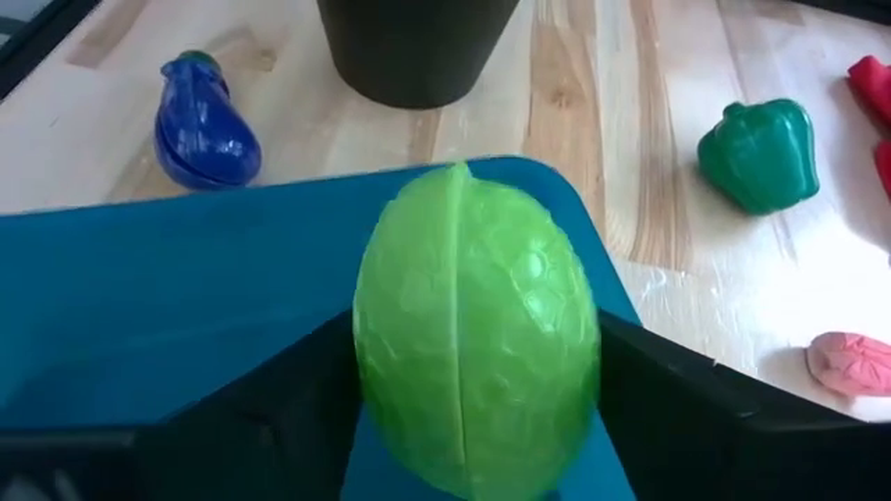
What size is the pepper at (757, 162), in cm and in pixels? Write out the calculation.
True size ≈ 5.2 cm
Opposite edges: (751, 104), (763, 213)
Size in pixels = √((763 − 751)² + (213 − 104)²) = 110 px
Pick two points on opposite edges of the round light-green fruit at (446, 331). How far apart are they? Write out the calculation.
True size ≈ 4.6 cm
Opposite edges: (352, 331), (599, 331)
Size in pixels = 599 − 352 = 247 px
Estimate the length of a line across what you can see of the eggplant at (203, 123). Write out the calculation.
True size ≈ 3.2 cm
Opposite edges: (156, 148), (233, 108)
Size in pixels = √((233 − 156)² + (148 − 108)²) = 87 px
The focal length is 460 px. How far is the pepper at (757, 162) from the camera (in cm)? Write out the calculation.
Depth = focal length × true size ÷ size in pixels = 460 × 5.2 ÷ 110 = 21.7 cm
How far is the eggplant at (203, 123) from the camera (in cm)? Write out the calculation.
Depth = focal length × true size ÷ size in pixels = 460 × 3.2 ÷ 87 = 16.9 cm
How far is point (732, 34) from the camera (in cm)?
31.8
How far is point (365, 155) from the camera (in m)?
0.212
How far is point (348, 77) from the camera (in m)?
0.227
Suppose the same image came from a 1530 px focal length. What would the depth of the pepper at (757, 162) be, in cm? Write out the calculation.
Depth = focal length × true size ÷ size in pixels = 1530 × 5.2 ÷ 110 = 72.3 cm
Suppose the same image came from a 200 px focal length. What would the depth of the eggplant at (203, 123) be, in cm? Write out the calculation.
Depth = focal length × true size ÷ size in pixels = 200 × 3.2 ÷ 87 = 7.4 cm
